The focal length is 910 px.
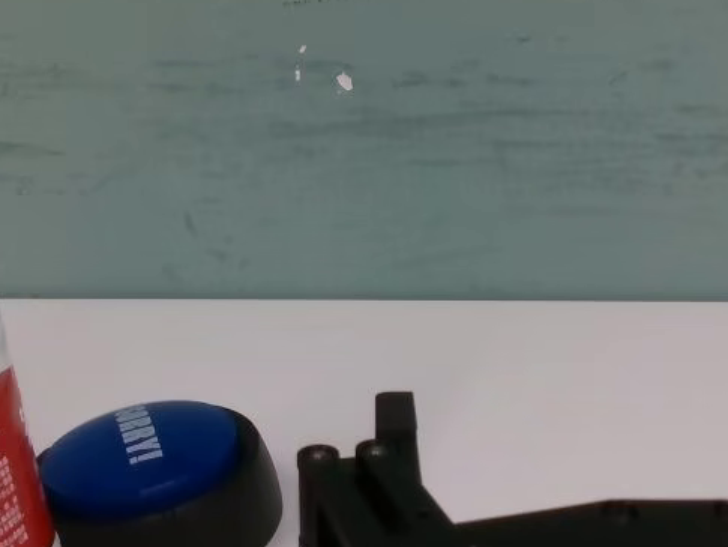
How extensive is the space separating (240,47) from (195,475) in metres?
0.278

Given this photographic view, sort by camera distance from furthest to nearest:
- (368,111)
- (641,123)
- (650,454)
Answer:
(368,111) → (641,123) → (650,454)

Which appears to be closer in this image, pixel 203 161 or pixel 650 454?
pixel 650 454

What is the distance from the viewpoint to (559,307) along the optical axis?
480 mm

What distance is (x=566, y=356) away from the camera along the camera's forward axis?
0.422 meters

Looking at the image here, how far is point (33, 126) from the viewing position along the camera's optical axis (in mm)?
544

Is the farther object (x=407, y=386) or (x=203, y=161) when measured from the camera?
(x=203, y=161)

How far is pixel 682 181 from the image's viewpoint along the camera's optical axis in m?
0.454

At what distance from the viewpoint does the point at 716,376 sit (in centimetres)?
39.1

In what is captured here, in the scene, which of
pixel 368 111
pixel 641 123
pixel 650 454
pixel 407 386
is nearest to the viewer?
pixel 650 454

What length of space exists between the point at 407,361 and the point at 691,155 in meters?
0.172

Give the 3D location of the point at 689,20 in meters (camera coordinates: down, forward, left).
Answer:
(-0.118, 0.427, -0.152)

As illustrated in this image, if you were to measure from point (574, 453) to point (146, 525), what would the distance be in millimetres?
161

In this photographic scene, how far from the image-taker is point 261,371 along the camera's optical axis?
0.441 meters

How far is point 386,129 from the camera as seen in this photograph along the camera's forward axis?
0.485 metres

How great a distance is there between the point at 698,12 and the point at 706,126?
0.177 ft

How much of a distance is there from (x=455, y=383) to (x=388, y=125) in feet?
0.498

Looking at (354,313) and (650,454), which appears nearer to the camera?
(650,454)

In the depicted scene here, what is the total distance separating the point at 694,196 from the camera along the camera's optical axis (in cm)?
45.5

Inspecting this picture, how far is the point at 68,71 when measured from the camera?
0.524 meters

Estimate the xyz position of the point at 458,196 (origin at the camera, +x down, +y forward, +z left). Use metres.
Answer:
(-0.041, 0.486, -0.051)

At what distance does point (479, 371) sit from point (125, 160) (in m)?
0.252

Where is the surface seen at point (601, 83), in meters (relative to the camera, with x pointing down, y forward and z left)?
(-0.093, 0.448, -0.116)
